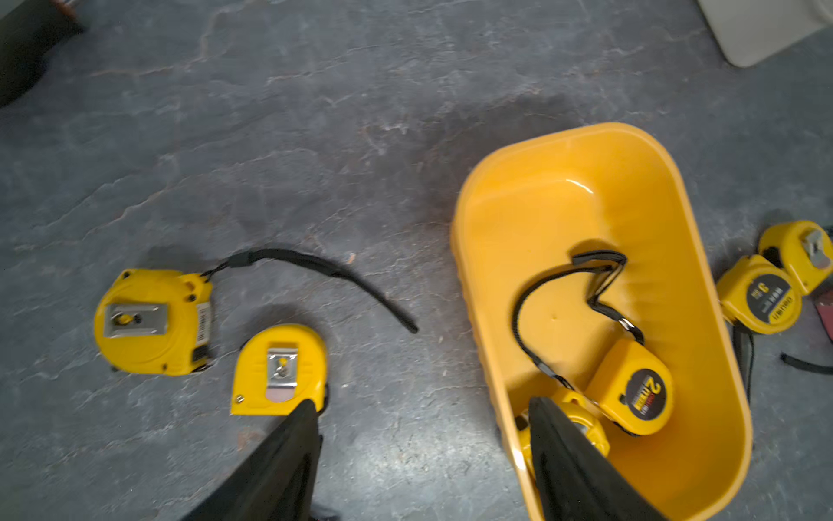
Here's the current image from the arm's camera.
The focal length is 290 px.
**Question:** Give me the side offset to the tape measure located at <631, 386>, measured from the fingertips. No need to be exact.
**Answer:** right by 164 millimeters

**Question:** State the lateral offset of the strap located at <247, 257> with respect to the gripper tips. No need to be exact.
**Answer:** left by 125 millimeters

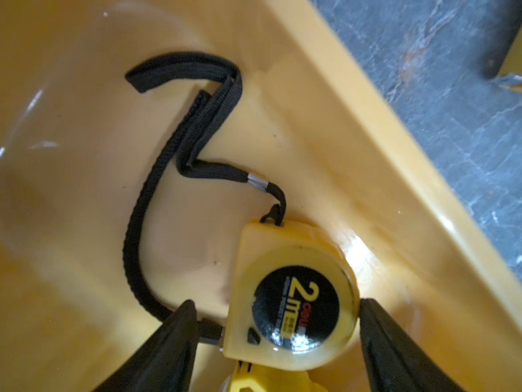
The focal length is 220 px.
**Question:** Give me the side offset to the strap located at <169, 67>, measured from the fingertips. No need to be exact.
**Answer:** left by 46 millimeters

